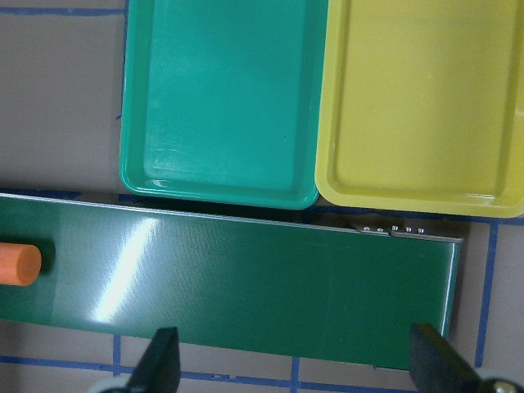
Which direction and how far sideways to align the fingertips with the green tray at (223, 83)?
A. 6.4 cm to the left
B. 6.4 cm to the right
A. 6.4 cm to the left
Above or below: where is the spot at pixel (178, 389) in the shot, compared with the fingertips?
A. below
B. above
A. below
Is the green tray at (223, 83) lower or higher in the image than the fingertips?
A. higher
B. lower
A. higher
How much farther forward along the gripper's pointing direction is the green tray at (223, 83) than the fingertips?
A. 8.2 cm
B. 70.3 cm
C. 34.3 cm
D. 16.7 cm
C. 34.3 cm
